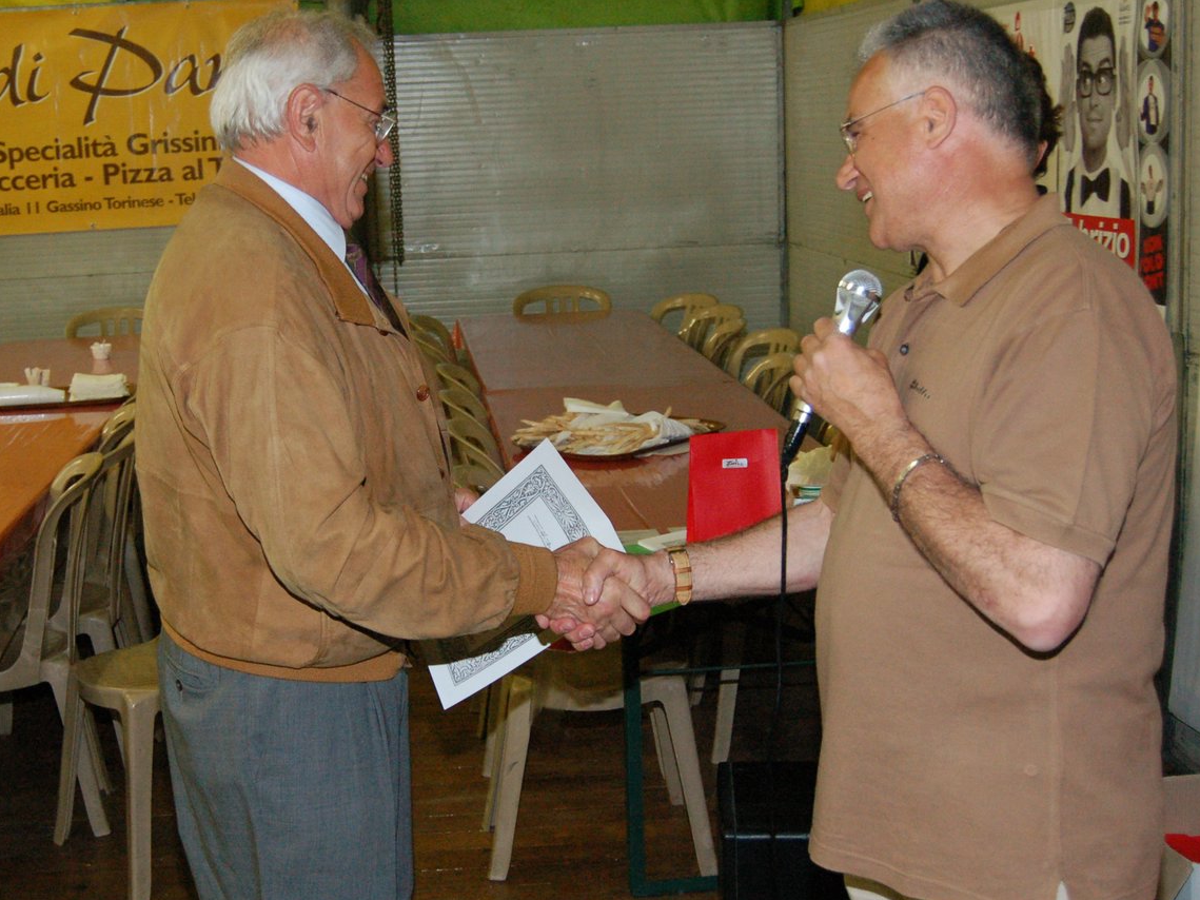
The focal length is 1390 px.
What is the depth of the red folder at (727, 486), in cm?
267.8
